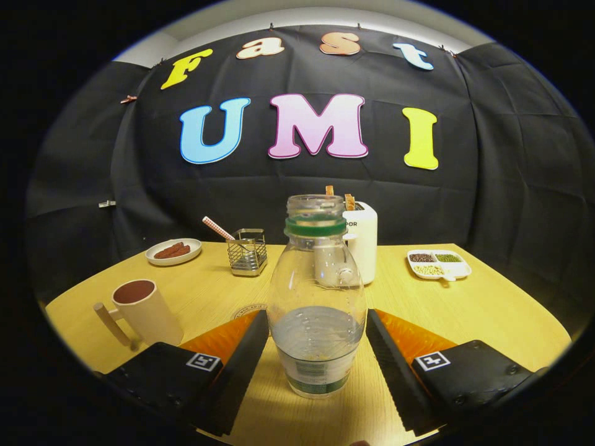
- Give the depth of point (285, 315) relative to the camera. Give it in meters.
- Approximately 0.108 meters.
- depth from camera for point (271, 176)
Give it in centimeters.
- The camera is 69.3 centimeters from point (271, 176).
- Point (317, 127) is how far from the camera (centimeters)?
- Point (317, 127) sits about 63.8 centimeters away.
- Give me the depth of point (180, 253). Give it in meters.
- 0.564 meters, roughly.
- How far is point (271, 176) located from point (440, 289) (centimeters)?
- Close to 63.3 centimeters.
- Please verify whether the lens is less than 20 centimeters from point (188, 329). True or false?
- false
